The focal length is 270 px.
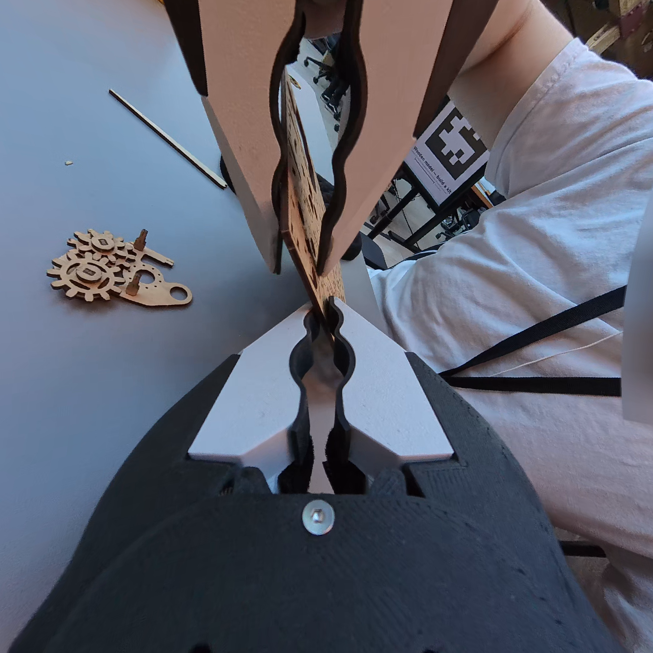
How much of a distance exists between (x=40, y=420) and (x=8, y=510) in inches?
1.21

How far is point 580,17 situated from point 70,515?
7.285 meters

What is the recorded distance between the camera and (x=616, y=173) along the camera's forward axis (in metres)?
0.254

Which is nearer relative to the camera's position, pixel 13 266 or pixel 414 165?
pixel 13 266

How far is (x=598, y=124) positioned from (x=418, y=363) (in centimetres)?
35.4

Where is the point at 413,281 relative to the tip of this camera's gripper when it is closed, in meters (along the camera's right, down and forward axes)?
(0.119, -0.046, 0.219)

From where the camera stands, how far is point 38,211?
0.483ft

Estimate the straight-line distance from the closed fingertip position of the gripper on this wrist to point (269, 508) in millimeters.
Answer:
113

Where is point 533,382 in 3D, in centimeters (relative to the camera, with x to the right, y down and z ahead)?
(19.0, 5.1, 25.2)

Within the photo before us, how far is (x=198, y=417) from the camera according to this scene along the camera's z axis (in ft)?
0.241

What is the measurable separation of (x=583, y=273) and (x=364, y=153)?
273 mm

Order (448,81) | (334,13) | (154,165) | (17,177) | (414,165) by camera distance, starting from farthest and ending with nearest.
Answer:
(414,165) > (154,165) > (17,177) > (334,13) > (448,81)

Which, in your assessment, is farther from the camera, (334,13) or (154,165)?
(154,165)

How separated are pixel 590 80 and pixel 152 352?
1.463 feet

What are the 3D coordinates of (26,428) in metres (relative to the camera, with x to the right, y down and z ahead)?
(-0.118, 0.040, 0.108)

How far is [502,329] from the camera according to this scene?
0.279 meters

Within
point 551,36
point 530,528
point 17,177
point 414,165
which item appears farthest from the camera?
point 414,165

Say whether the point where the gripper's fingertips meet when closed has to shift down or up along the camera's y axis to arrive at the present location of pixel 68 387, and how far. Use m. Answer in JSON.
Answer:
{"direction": "down", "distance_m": 0.042}

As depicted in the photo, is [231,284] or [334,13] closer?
[334,13]

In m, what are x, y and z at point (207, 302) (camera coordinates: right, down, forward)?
(-0.081, -0.016, 0.188)

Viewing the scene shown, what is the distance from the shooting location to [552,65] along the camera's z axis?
267mm

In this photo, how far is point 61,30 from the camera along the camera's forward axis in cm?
21.8

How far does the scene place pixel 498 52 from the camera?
11.24 inches

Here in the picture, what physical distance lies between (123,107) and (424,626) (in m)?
0.337

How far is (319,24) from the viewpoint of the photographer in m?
0.116

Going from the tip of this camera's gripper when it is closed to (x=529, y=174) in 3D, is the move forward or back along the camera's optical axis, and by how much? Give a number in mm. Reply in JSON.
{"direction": "forward", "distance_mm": 155}

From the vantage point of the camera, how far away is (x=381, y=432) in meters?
0.069
